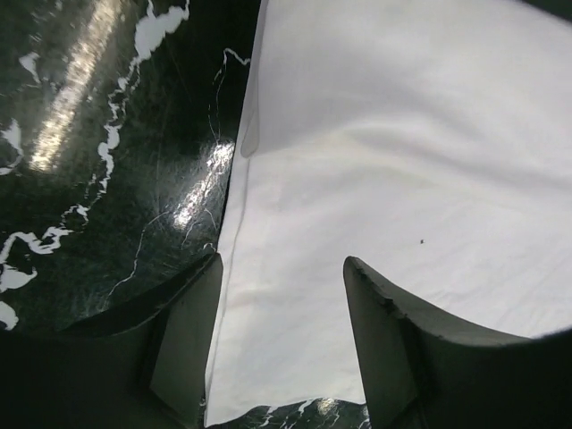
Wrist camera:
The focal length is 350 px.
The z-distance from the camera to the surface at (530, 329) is 0.378 m.
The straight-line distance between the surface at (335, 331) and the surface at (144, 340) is 0.242 m.
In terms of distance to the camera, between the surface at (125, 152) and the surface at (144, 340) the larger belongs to the surface at (125, 152).
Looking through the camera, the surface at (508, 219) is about 0.268 m away.
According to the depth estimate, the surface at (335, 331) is 0.292 m from the camera.
